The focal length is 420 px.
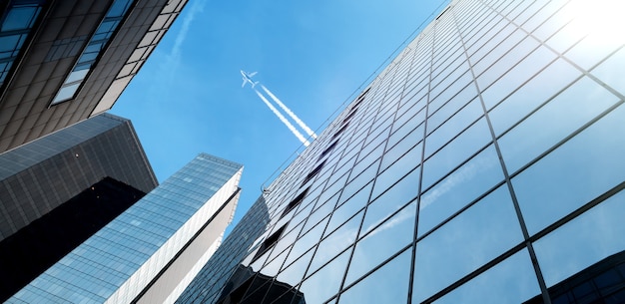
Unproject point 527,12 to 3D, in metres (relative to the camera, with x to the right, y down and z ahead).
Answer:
(7.89, -5.13, 15.45)

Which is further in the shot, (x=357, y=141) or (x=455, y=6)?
(x=455, y=6)

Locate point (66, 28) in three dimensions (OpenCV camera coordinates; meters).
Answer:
(-11.15, -5.61, 19.08)

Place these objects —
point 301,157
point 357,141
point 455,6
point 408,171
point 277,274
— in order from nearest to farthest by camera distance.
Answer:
point 408,171, point 277,274, point 357,141, point 455,6, point 301,157

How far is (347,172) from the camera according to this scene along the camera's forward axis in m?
19.3

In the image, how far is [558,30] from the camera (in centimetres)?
1157

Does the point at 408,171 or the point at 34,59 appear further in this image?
the point at 34,59

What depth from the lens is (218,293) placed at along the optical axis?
2117 centimetres

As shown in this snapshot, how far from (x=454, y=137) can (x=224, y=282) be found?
15162 mm

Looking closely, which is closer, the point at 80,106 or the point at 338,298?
the point at 338,298

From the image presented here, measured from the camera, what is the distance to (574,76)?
8750mm

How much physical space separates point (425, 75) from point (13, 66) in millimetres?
19195

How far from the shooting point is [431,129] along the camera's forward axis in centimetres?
1395

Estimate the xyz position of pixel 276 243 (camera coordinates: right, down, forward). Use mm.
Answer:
(-1677, 4226, 19375)

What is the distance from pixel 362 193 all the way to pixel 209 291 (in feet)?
45.5

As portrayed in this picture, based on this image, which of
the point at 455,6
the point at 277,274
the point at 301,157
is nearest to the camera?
the point at 277,274

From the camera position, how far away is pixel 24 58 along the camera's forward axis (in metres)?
18.2

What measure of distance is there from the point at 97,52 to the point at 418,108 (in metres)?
18.4

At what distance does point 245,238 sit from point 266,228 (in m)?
4.29

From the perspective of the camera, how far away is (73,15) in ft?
61.2

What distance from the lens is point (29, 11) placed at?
52.6 ft

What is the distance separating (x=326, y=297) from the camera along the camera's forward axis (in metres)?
10.6

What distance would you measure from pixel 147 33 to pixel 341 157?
16.0 meters
